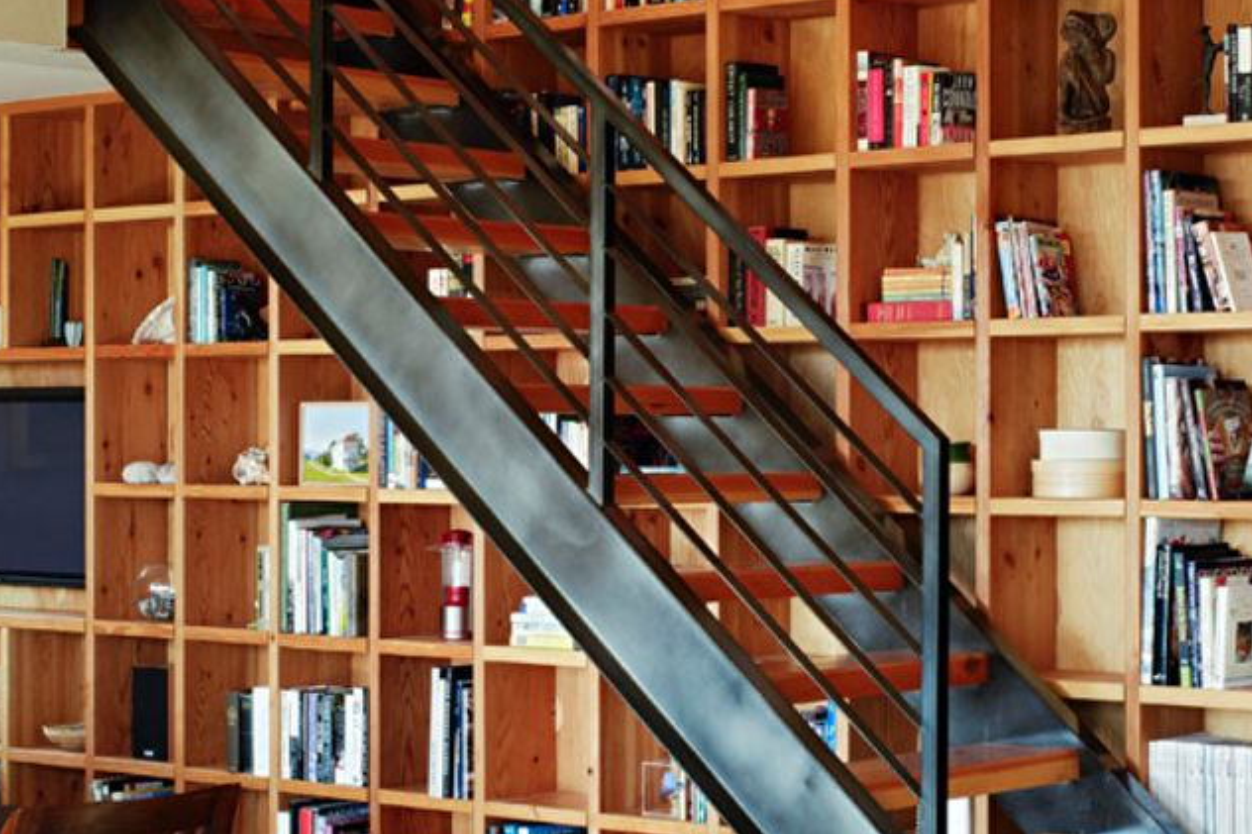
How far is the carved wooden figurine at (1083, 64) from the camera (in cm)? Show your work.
Endpoints: (1087, 10), (1085, 133)
True size ≈ 27.0 cm
Size in pixels = √((1087 - 1085)² + (133 - 10)²) = 123 px
Focal length ≈ 2810 px
Depth = focal length × true size / size in pixels = 2810 × 27.0 / 123 = 616.8 cm
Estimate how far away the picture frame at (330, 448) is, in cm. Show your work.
Endpoints: (335, 401), (335, 484)
True size ≈ 22.3 cm
Size in pixels = 484 - 401 = 83 px
Depth = focal length × true size / size in pixels = 2810 × 22.3 / 83 = 755.0 cm
